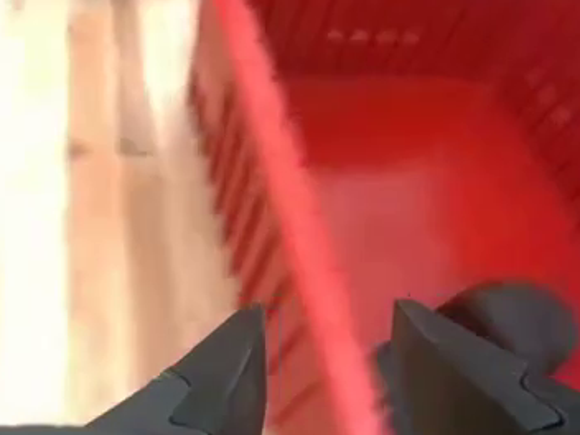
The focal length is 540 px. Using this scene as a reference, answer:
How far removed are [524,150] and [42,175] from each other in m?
0.529

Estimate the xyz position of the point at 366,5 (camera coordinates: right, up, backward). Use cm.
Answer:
(7.8, 21.6, -55.0)

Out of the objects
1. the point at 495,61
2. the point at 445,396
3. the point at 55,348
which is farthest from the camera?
the point at 495,61

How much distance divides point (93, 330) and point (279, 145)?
0.220 m

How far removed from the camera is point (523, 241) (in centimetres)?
56.8

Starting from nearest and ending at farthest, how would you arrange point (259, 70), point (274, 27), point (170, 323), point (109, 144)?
1. point (259, 70)
2. point (170, 323)
3. point (109, 144)
4. point (274, 27)

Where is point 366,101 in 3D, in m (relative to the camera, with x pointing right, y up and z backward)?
(0.088, 0.133, -0.617)

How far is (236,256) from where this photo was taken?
428mm

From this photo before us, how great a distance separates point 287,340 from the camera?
0.336m

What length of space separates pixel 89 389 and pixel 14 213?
6.14 inches

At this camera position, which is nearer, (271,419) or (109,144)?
(271,419)

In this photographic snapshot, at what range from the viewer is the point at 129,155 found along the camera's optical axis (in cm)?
48.9

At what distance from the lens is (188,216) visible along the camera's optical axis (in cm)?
47.5

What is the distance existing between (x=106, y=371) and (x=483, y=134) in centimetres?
49.3

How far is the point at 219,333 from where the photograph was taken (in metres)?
0.086

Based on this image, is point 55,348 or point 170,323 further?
point 170,323

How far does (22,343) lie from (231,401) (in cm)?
36.2

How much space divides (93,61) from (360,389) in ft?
1.478

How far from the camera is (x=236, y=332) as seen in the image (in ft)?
0.289

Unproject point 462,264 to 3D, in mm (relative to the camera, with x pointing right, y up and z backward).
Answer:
(171, -47, -532)

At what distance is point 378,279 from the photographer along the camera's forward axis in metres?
0.495

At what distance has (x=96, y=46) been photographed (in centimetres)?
54.6

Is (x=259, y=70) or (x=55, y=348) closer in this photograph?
(x=259, y=70)
